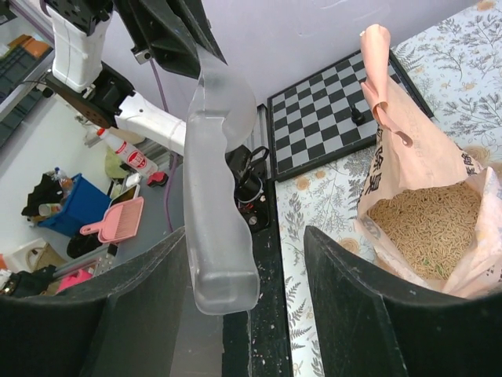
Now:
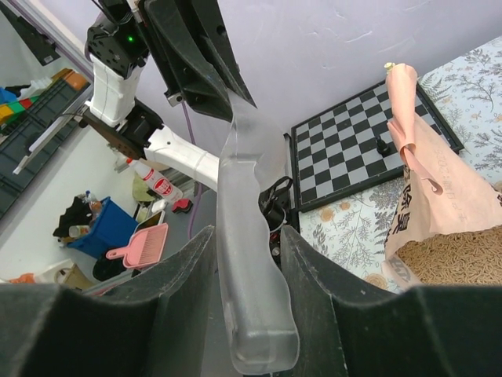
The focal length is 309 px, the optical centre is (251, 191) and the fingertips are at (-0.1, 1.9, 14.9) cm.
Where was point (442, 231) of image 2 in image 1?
[410, 186]
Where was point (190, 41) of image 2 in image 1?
out of view
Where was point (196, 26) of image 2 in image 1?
out of view
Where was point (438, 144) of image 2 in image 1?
[409, 105]
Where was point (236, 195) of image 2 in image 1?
[203, 150]
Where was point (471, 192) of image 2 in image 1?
[438, 150]
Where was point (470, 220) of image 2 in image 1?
[436, 176]
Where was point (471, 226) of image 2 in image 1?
[436, 182]
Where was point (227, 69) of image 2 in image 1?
[196, 23]
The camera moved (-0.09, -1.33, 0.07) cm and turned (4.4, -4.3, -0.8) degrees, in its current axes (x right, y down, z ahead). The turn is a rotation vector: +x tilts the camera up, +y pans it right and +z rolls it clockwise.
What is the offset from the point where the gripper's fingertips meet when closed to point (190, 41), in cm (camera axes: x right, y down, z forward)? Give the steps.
In image 1: out of view, so can't triangulate
Estimated depth ≈ 24.9 cm
Right of the camera = (x - centre x) × depth / focal length = (190 - 251) × 24.9 / 309 = -4.9 cm
Down from the camera = (y - centre y) × depth / focal length = (41 - 191) × 24.9 / 309 = -12.1 cm
Offset = (right, down, depth) - fingertips = (-4.9, -12.1, 24.9) - (-0.1, 1.9, 14.9) = (-4.8, -14.0, 10.0) cm
Between the fingers? no
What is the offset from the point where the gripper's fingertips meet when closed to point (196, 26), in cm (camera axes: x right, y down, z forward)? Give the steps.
In image 1: out of view, so can't triangulate
Estimated depth ≈ 26.0 cm
Right of the camera ≈ -4.7 cm
Down from the camera ≈ -14.1 cm
Offset = (right, down, depth) - fingertips = (-4.7, -14.1, 26.0) - (-0.1, 1.9, 14.9) = (-4.6, -16.0, 11.1) cm
Between the fingers? no
